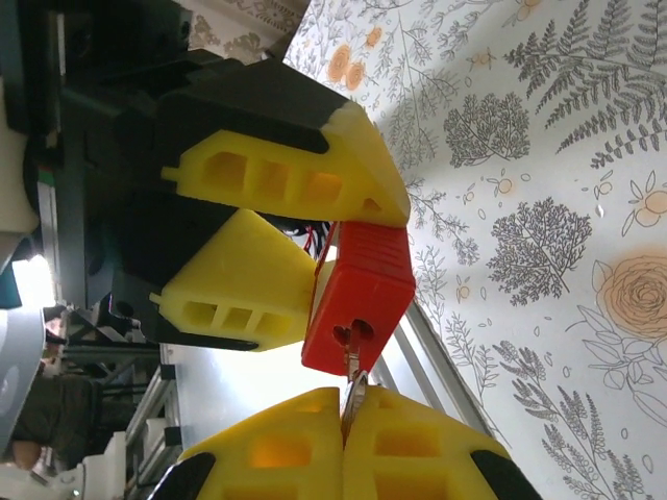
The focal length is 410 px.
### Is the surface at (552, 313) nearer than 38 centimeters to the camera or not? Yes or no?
Yes

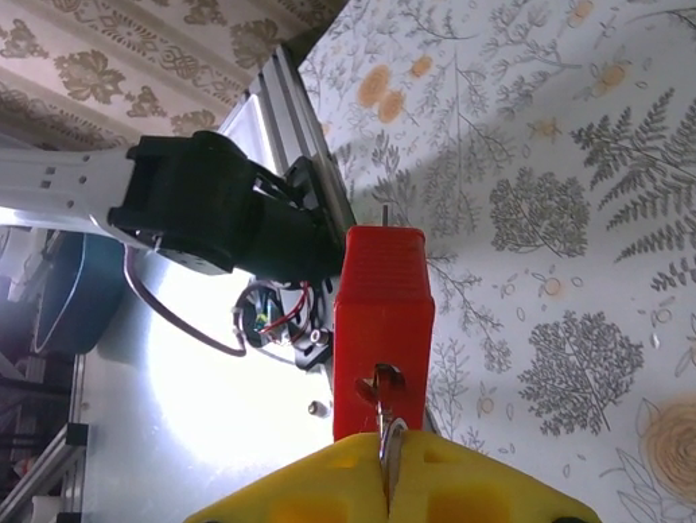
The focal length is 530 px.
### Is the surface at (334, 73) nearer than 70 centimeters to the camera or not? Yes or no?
Yes

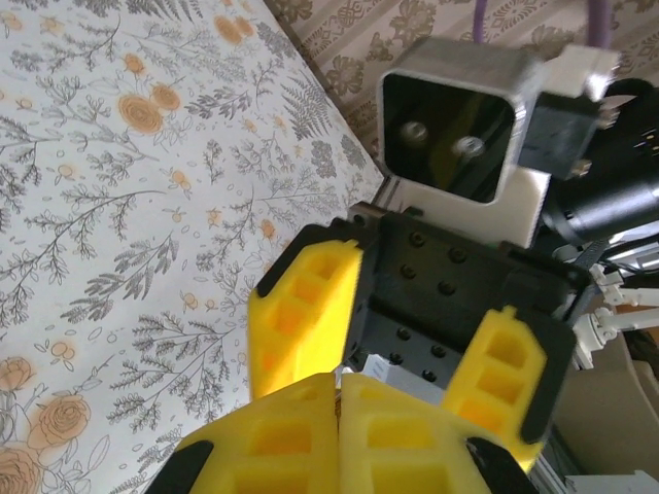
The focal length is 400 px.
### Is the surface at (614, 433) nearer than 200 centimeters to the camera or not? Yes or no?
No

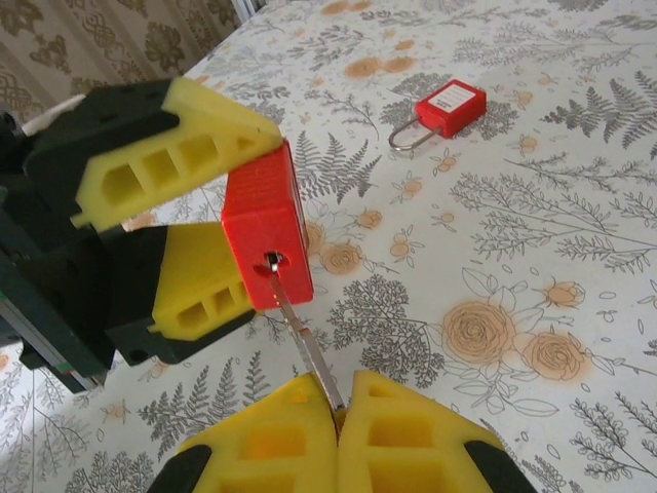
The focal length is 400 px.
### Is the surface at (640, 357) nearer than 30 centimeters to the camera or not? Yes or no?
Yes

